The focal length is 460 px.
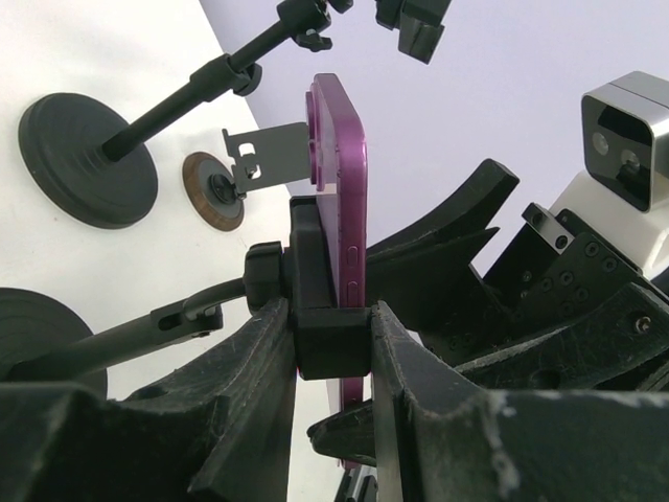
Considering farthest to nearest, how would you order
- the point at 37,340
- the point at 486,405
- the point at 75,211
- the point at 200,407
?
the point at 75,211 → the point at 37,340 → the point at 200,407 → the point at 486,405

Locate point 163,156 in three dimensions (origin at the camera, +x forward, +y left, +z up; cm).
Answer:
(45.8, 17.0, 9.5)

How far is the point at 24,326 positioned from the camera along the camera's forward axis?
0.264 meters

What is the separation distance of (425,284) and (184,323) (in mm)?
115

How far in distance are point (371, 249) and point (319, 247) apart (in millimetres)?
68

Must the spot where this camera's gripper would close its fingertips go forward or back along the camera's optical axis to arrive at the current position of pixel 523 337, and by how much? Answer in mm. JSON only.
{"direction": "forward", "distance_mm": 41}

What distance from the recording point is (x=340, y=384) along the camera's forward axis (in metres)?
0.155

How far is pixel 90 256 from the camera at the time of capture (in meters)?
0.337

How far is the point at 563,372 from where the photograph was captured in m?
0.145

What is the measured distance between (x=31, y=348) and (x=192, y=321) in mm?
137

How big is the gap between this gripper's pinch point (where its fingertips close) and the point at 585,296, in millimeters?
101

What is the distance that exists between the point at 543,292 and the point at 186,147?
1.366 ft

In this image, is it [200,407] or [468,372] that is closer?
[200,407]

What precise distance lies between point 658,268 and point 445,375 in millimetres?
141

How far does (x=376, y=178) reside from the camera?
27.54 inches

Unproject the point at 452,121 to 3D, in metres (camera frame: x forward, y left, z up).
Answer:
(0.651, -0.170, 0.187)

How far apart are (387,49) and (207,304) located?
569 mm

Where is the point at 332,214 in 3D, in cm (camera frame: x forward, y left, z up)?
(12.8, 0.0, 1.0)

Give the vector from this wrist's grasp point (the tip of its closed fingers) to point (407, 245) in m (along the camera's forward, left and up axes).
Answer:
(0.065, -0.035, 0.021)

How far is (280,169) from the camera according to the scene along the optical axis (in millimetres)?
472

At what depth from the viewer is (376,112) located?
674 millimetres

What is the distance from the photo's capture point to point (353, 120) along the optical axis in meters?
0.115

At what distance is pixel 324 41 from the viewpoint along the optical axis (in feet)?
0.964

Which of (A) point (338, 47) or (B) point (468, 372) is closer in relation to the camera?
(B) point (468, 372)

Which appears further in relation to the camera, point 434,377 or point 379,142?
point 379,142

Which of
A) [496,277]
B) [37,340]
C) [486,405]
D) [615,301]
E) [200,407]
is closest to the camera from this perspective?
[486,405]

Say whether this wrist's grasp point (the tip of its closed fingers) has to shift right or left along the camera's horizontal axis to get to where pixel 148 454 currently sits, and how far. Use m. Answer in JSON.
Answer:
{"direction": "left", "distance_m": 0.019}
